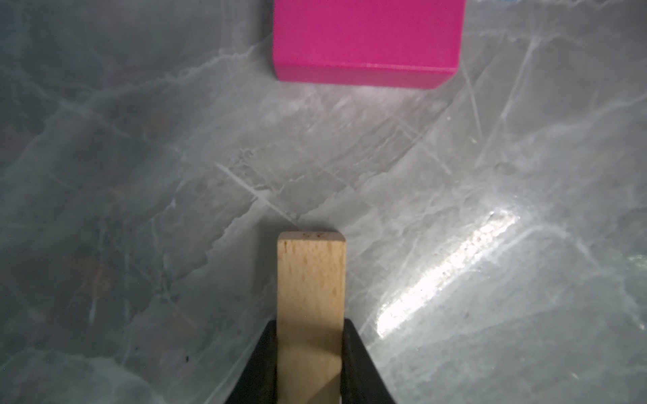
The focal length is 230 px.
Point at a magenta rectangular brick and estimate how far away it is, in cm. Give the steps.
Location: (360, 42)
Edge pixels: (273, 44), (460, 44)
Span in pixels = 460 - 273 = 187 px
True span ≈ 5.7 cm
Distance = focal length · true span / span in pixels = 230 · 5.7 / 187 = 7.0 cm
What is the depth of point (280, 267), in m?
0.075
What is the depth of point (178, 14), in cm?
8.4
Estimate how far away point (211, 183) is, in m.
0.090
